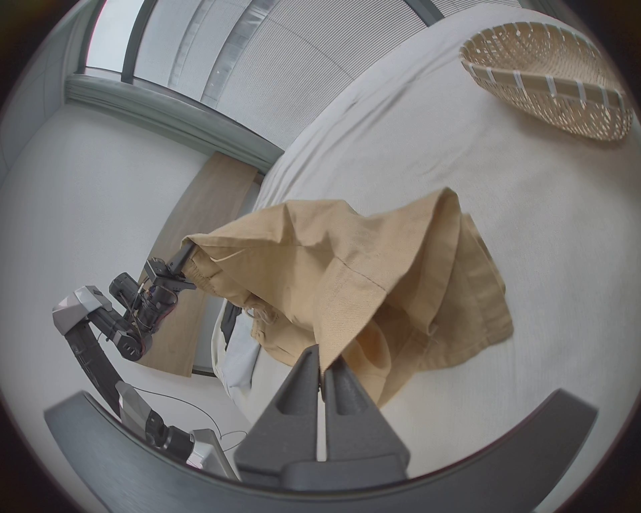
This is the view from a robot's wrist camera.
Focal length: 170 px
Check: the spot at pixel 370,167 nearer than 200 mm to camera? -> No
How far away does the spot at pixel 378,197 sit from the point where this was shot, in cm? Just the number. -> 25.0
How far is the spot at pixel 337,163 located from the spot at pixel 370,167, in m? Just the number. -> 0.138
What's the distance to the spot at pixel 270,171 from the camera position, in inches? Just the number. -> 48.2
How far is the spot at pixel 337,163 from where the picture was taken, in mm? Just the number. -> 396
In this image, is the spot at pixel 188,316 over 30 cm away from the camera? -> Yes
